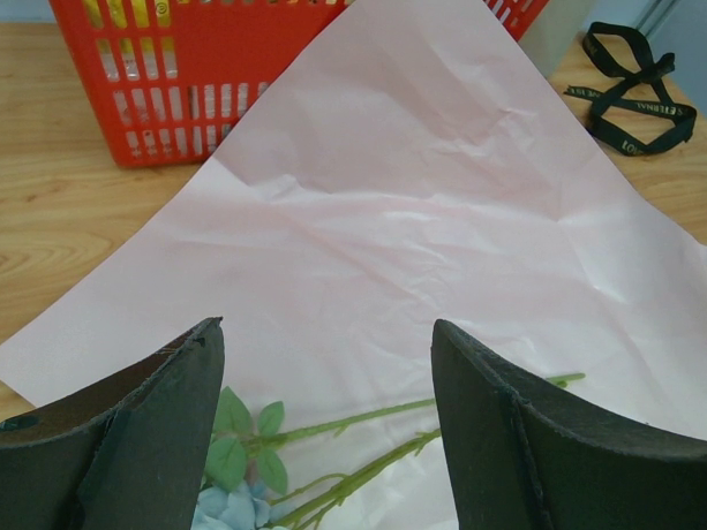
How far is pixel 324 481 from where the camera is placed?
0.372 meters

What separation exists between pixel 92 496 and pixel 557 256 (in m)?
0.558

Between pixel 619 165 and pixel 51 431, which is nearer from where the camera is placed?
pixel 51 431

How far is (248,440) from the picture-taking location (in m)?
0.343

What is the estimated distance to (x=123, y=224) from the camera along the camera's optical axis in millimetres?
451

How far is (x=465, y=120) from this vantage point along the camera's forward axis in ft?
1.599

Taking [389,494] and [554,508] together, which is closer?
[554,508]

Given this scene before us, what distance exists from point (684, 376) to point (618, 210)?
7.83 inches

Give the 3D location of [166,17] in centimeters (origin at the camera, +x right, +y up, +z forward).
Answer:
(-13.6, 18.0, 35.5)

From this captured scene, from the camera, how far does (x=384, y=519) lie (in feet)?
1.213

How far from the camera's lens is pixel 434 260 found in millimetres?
512

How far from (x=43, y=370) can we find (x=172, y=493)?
33.7 centimetres

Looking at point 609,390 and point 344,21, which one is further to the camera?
point 609,390

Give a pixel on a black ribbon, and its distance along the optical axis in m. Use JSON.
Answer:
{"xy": [634, 92], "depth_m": 0.782}

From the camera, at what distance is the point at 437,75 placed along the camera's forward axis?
0.442m

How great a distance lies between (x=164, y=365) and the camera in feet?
0.328

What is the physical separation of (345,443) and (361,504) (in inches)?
1.80

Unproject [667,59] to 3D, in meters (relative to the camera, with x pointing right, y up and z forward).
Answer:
(0.495, 0.326, 0.806)
